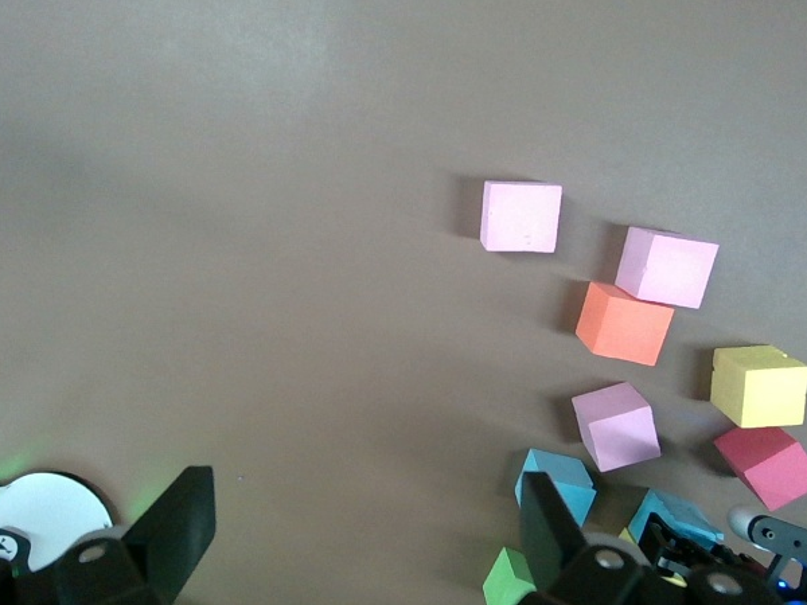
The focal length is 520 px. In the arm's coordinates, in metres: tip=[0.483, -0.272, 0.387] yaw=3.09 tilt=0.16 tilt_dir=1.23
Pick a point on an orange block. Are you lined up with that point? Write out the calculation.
Orange block: at (626, 328)
Going straight down, the gripper lands at: (408, 271)
Offset right in the picture ≈ 0.209 m
Offset up in the picture ≈ -0.045 m
Picture right, in the arm's axes = (cos(yaw), sin(yaw)) = (cos(3.09), sin(3.09)) = (-0.999, 0.052)
Picture up, in the arm's axes = (-sin(yaw), cos(yaw)) = (-0.052, -0.999)
Move = offset right * picture right + offset up * picture up = 0.209 * (-0.999, 0.052) + (-0.045) * (-0.052, -0.999) = (-0.206, 0.056) m
New position = tip + move = (0.483, -0.272) + (-0.206, 0.056) = (0.277, -0.216) m
Distance to move = sqrt((-0.206)^2 + 0.056^2) = 0.213 m
Lined up (within 0.02 m)? 0.213 >= 0.02, so no
